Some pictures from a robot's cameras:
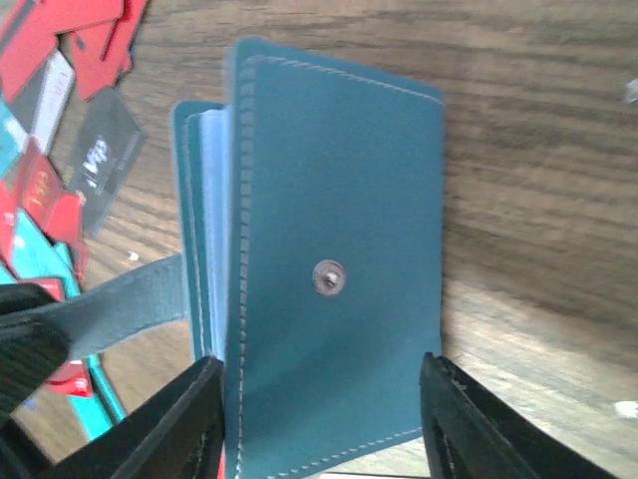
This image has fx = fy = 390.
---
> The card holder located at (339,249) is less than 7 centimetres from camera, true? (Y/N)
N
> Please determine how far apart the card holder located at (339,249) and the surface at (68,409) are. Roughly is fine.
It comes to 29 centimetres.
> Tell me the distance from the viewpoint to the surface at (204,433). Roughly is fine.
Estimated at 8 centimetres.
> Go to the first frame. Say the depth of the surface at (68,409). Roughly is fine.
Maybe 28 centimetres.
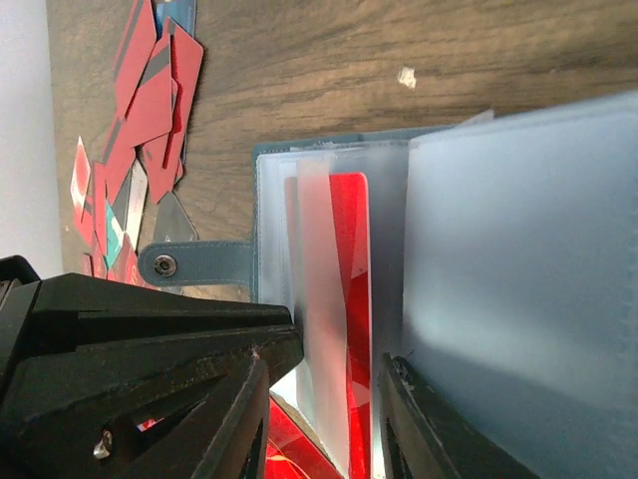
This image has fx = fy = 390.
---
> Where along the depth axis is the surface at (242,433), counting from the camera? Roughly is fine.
About 7 centimetres.
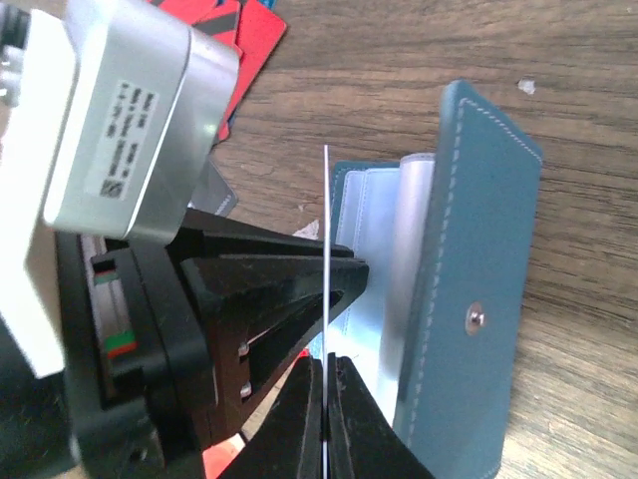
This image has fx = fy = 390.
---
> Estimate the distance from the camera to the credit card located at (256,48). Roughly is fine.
It's about 22 centimetres away.
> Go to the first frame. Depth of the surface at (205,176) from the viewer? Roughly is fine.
Maybe 10 centimetres.
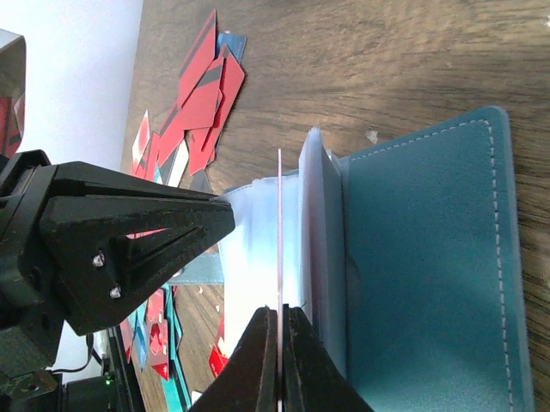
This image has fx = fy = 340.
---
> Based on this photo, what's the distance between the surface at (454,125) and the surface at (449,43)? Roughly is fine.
3 centimetres or so.
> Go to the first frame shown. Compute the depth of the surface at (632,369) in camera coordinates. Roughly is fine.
Estimated at 10 centimetres.
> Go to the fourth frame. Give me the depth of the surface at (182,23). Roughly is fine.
The camera is 36 centimetres from the surface at (182,23).
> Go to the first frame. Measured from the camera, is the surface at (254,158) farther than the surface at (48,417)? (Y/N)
N
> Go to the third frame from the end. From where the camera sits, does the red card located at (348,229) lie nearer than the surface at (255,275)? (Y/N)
Y
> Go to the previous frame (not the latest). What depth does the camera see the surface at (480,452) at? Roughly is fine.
Maybe 12 centimetres.
